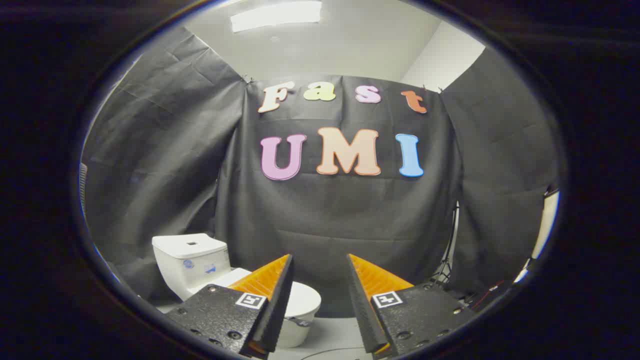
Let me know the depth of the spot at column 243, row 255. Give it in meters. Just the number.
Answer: 0.731
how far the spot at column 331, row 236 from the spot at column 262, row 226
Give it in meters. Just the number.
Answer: 0.353
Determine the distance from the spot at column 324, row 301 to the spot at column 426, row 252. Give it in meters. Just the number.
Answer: 0.652
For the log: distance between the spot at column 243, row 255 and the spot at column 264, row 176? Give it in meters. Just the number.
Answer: 0.534
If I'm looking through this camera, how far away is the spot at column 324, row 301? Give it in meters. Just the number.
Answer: 0.653
